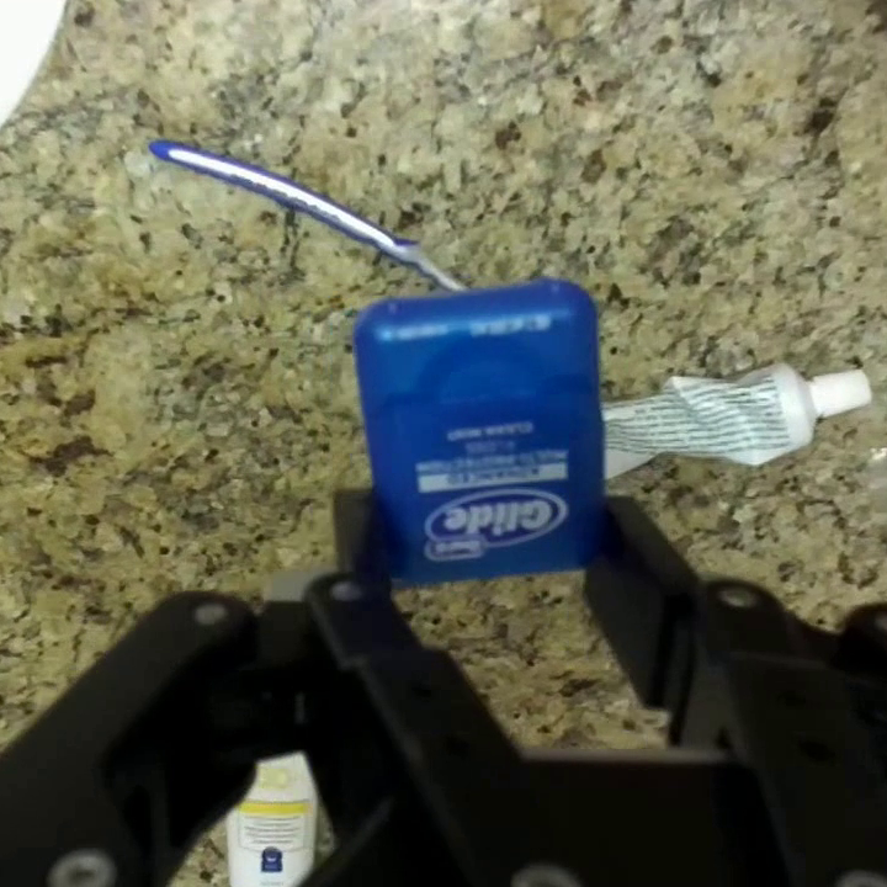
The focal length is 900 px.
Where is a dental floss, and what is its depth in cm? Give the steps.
Position in the image: (483, 419)
Endpoints: (471, 290), (500, 577)
Size in pixels = sqrt((500 - 471)^2 + (577 - 290)^2) = 288 px
Actual size: about 5.2 cm
Distance from the camera = focal length * actual size / size in pixels = 900 * 5.2 / 288 = 16.2 cm
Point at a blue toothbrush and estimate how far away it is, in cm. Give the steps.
Position in the image: (285, 190)
Endpoints: (160, 140), (432, 263)
Size in pixels = sqrt((432 - 160)^2 + (263 - 140)^2) = 299 px
Actual size: about 12.0 cm
Distance from the camera = focal length * actual size / size in pixels = 900 * 12.0 / 299 = 36.1 cm
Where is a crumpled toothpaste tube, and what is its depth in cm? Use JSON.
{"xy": [728, 415], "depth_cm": 36.3}
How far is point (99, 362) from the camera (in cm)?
40.2
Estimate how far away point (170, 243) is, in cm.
37.9
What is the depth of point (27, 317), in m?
0.40
